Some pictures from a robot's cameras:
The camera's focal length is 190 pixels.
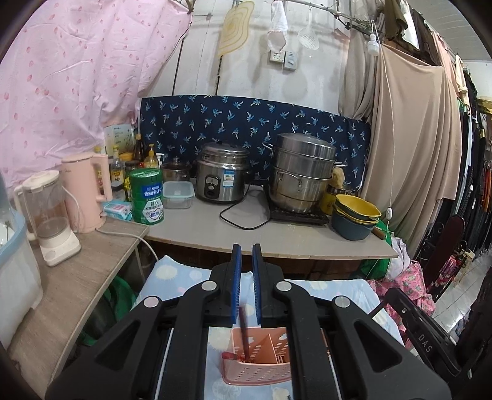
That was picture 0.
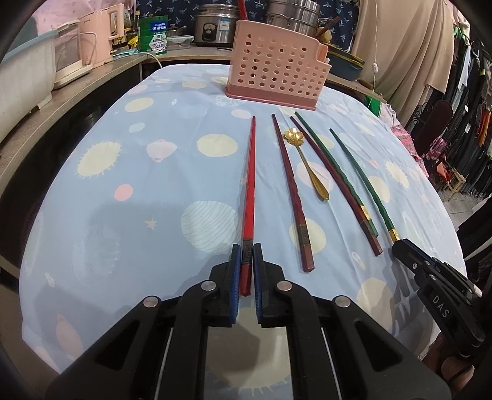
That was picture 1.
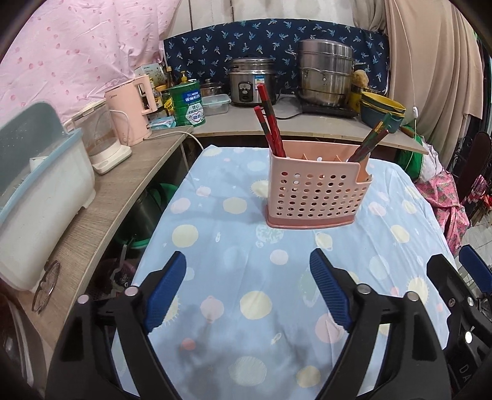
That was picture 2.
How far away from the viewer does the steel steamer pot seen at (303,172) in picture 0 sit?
721 millimetres

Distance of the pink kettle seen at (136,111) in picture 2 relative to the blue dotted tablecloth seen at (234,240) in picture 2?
580 millimetres

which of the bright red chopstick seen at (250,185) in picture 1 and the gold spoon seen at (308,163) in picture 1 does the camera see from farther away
The gold spoon

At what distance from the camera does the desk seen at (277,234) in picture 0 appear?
711 millimetres

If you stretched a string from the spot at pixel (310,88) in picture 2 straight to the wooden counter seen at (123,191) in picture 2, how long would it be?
825 millimetres

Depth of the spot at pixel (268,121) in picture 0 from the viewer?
984 millimetres

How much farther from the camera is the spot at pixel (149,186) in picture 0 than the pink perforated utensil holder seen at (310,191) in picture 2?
285 millimetres

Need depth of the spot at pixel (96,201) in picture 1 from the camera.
135 millimetres

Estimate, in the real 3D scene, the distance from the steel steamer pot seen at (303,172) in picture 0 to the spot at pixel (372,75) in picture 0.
862 millimetres

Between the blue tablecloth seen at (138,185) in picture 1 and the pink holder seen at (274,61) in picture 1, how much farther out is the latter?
96 millimetres

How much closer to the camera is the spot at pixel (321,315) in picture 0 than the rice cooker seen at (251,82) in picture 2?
704 millimetres

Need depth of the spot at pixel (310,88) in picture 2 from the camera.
714 millimetres

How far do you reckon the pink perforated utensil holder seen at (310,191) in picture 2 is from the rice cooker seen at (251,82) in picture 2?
731 millimetres

